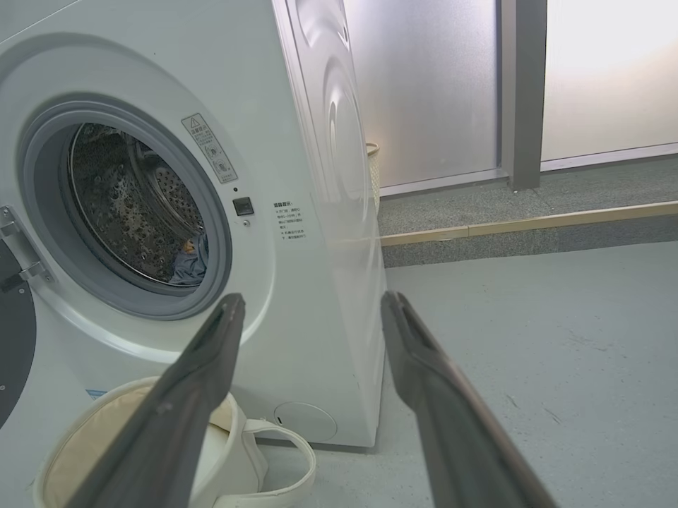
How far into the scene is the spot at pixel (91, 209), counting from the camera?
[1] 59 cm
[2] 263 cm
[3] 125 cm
1
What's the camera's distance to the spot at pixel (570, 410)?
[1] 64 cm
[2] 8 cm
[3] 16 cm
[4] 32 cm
1
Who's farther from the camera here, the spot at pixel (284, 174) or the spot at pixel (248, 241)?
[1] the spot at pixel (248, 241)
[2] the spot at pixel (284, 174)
1
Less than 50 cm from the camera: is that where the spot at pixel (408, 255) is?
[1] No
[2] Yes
1
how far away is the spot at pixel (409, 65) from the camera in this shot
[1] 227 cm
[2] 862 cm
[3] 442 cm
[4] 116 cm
4
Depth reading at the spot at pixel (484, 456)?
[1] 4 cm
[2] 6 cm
2
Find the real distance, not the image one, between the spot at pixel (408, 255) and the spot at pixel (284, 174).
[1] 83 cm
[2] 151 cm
1
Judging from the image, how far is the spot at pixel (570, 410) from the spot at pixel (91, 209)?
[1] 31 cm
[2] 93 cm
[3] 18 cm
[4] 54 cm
2
